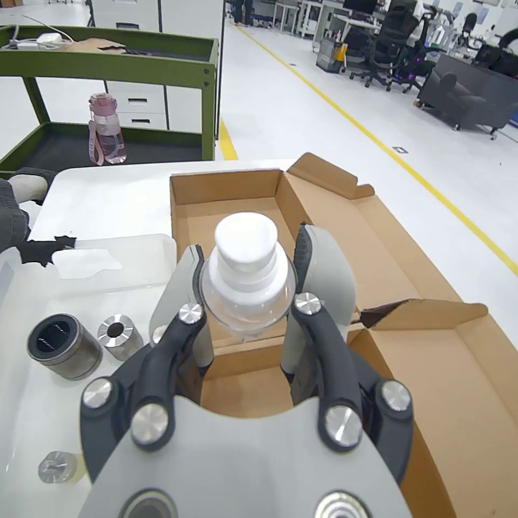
Q1. If this photo were printed on thin paper and viewed from the back against a light, which side would the pink bottle at <103, 131> be on, left or right?
Options: right | left
A1. right

Q2. If the green cart at <73, 64> were dragged vertically to the bottom of the photo, would the bottom-left quarter contain it?
Options: no | yes
A2. yes

Q3. If a waterline drawn on the image rose steadily from its bottom edge, which of the green cart at <73, 64> or the small steel cylinder at <118, 336> would it reach first?
Options: the small steel cylinder | the green cart
A3. the small steel cylinder

Q4. To focus on the pink bottle at <103, 131> instead of the black-and-steel bearing at <62, 347>, should a photographer set the lens nearer or farther?
Options: farther | nearer
A4. farther

Q5. Suppose a camera move to centre the black-and-steel bearing at <62, 347> is too large. Which side of centre will the black-and-steel bearing at <62, 347> end up on, left or right?
Options: right | left
A5. right

